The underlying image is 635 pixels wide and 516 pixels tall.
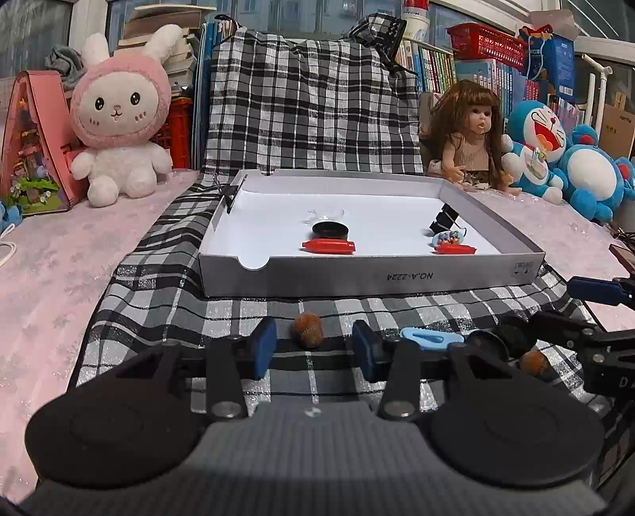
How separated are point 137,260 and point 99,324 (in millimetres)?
78

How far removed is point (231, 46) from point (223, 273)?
0.438 m

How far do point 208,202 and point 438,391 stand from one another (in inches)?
12.49

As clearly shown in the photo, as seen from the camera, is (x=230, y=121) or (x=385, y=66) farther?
(x=385, y=66)

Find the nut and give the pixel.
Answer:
[307,335]

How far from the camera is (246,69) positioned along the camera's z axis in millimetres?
427

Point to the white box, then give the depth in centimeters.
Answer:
(357, 273), 19.9 centimeters

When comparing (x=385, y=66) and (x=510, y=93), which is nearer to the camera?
(x=385, y=66)

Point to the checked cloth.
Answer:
[159,278]

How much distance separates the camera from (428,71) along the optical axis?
55.9cm

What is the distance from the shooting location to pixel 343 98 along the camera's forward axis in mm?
486

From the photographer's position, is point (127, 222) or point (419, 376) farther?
point (127, 222)

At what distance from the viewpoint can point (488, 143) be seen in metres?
0.504

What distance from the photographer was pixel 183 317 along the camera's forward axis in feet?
0.567

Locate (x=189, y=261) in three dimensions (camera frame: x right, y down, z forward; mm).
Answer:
(-98, 7, 217)

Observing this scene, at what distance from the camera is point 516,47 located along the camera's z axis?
496 mm

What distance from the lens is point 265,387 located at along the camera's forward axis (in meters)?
0.139

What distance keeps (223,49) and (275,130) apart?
18.2 cm

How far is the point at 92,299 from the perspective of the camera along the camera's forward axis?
0.181 meters

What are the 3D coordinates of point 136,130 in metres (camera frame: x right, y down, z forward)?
(-0.261, -0.179, 0.351)
